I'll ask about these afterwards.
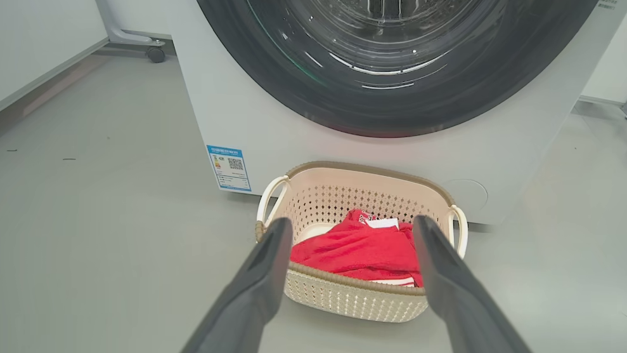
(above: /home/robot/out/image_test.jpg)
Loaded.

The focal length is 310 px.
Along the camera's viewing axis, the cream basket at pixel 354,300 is 40 centimetres out.
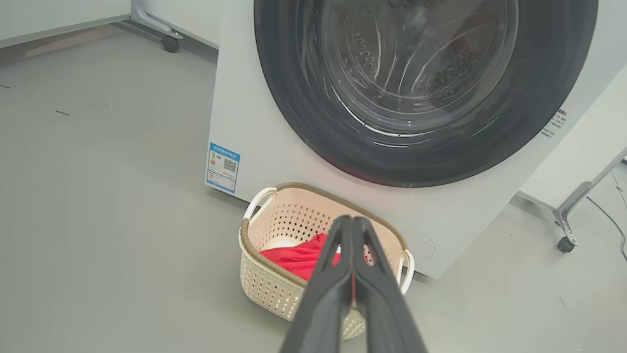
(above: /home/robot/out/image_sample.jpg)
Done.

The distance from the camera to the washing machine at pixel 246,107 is 59 centimetres.
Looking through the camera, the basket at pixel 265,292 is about 48 centimetres away.
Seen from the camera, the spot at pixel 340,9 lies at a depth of 49 centimetres.
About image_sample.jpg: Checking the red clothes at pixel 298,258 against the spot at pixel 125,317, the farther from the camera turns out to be the red clothes at pixel 298,258.
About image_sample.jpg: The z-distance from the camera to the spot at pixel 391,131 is 52 centimetres.
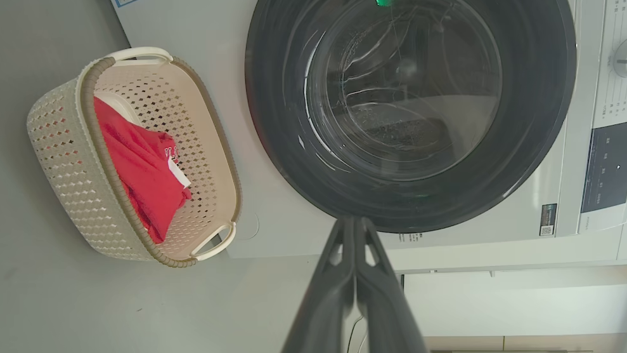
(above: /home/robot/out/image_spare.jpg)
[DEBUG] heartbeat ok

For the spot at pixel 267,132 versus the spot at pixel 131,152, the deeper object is the spot at pixel 267,132.
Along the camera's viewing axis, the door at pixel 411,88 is 50 centimetres out.
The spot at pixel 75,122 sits 34 centimetres from the camera.
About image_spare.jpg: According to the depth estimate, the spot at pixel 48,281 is 41 centimetres from the camera.
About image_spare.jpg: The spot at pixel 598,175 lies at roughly 44 centimetres from the camera.
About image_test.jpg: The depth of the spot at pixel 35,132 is 78 centimetres.
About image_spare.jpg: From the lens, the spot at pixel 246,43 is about 50 centimetres away.
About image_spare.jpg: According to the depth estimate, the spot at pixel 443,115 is 49 centimetres from the camera.
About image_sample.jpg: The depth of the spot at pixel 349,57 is 52 centimetres.
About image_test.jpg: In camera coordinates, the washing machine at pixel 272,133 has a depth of 54 centimetres.
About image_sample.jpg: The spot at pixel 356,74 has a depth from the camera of 52 centimetres.
